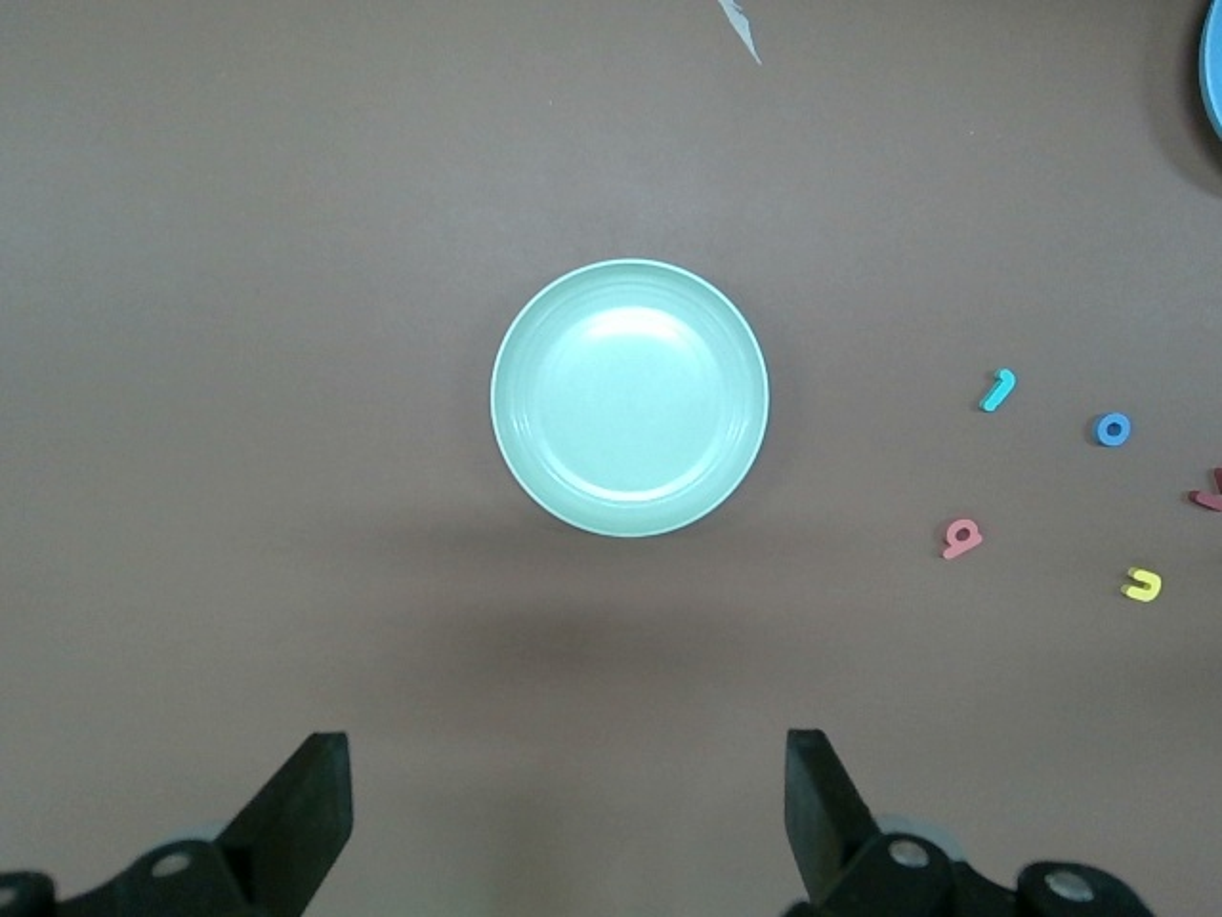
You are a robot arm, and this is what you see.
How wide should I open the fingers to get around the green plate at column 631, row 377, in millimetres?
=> 198 millimetres
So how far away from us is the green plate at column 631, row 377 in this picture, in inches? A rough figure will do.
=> 21 inches
